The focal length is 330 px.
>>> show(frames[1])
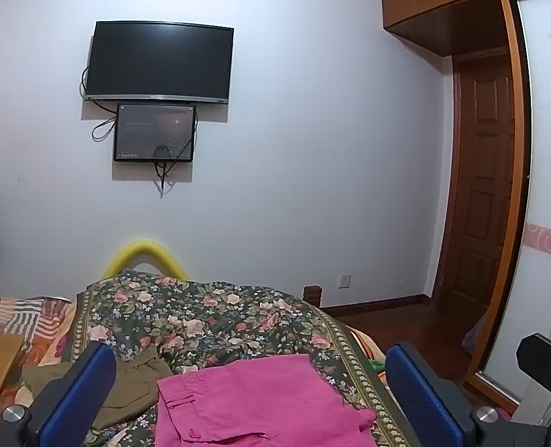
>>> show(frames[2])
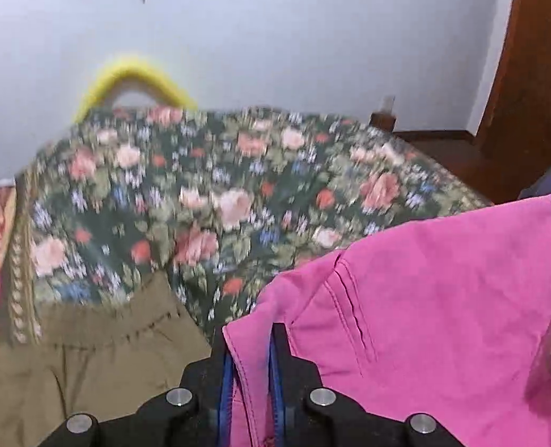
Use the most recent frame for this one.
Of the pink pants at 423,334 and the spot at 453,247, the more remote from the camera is the spot at 453,247.
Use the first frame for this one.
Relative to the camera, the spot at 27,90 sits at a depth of 1.23 meters.
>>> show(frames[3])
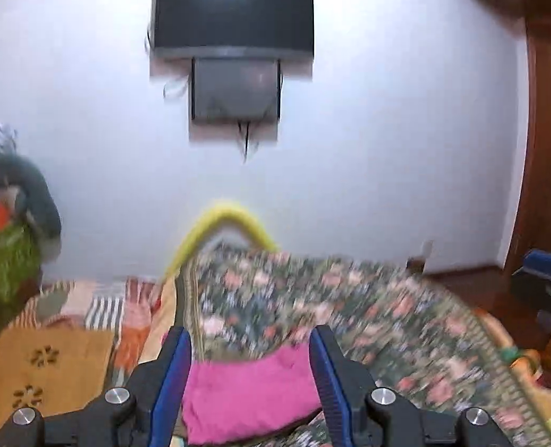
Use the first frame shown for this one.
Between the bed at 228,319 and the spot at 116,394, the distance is 0.38 meters.
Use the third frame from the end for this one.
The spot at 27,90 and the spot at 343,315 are 2.42 meters apart.
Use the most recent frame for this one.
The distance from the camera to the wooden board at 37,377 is 0.49 meters.
